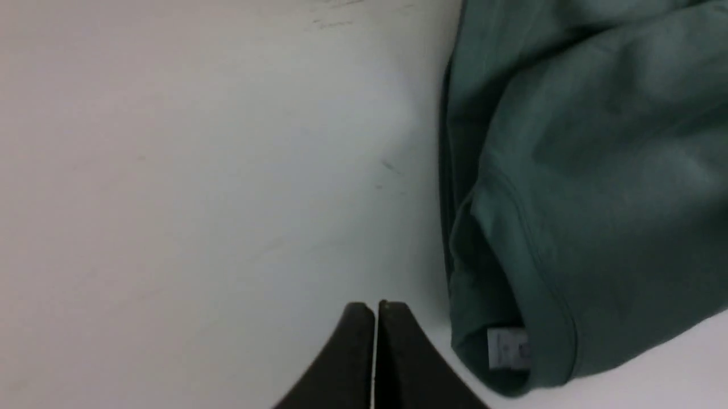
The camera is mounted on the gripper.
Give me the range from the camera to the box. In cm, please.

No box visible.

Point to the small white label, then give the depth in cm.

(508, 348), 26.1 cm

